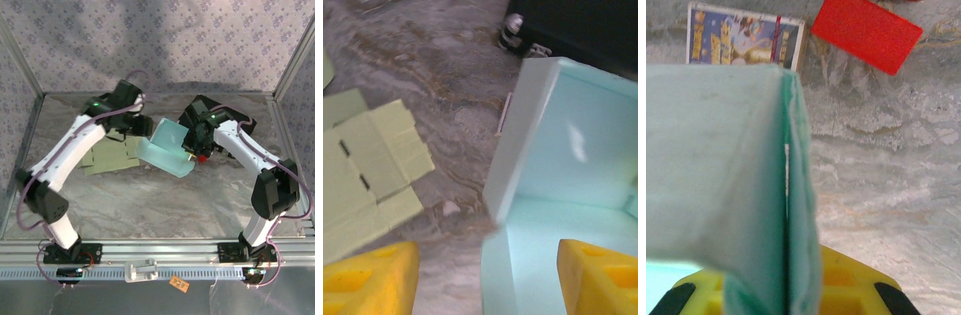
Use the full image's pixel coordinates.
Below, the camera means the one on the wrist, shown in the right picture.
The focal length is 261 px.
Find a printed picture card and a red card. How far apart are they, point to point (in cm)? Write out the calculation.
Printed picture card: at (743, 42), depth ≈ 18.6 cm
Red card: at (866, 32), depth ≈ 15.4 cm
Gap in the image plane ≈ 7.8 cm
Depth gap = 18.6 − 15.4 = 3.2 cm
Total distance = √(gap in the image plane² + depth gap²) = √(7.8² + 3.2²) = 8.4 cm
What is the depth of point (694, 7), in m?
0.187
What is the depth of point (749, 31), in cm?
18.2
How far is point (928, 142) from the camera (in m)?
0.194
